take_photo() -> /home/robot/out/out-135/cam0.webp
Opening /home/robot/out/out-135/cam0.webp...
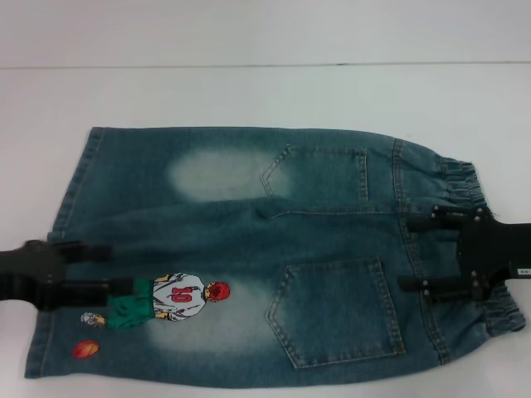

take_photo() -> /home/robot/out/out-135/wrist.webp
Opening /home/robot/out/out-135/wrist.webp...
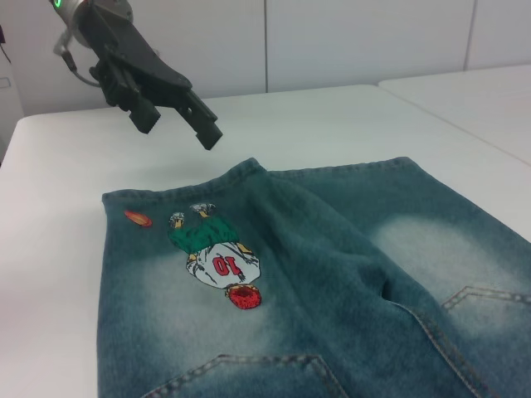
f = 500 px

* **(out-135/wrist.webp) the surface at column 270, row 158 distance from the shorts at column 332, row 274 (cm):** 26
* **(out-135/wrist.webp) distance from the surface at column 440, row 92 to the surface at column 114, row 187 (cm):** 56
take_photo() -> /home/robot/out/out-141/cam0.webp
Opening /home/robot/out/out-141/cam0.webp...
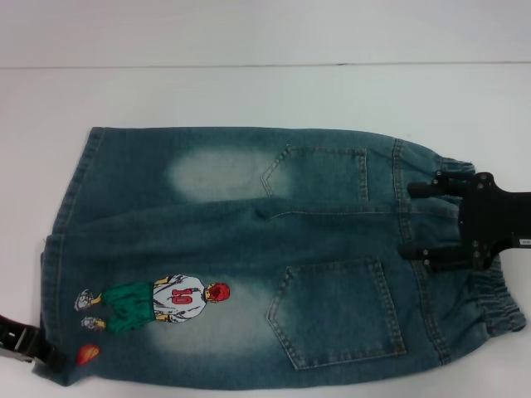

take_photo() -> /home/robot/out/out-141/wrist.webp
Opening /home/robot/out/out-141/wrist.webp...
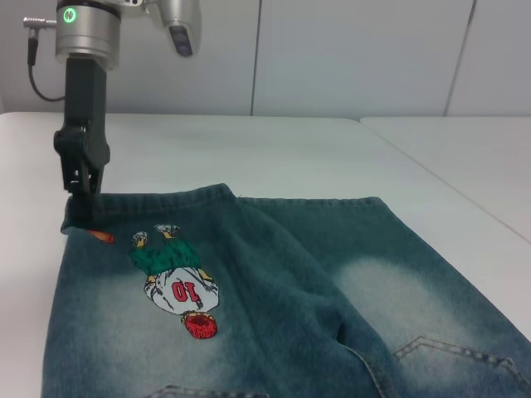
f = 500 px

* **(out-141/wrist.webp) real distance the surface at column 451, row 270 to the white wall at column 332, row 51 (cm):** 51
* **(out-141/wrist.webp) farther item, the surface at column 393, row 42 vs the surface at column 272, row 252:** surface at column 393, row 42
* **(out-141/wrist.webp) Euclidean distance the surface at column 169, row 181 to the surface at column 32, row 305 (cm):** 25
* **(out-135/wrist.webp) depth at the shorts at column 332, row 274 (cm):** 38
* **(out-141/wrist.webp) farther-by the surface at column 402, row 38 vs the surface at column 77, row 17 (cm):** 45
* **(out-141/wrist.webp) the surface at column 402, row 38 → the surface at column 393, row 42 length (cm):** 2
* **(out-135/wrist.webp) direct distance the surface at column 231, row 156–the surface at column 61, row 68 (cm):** 34
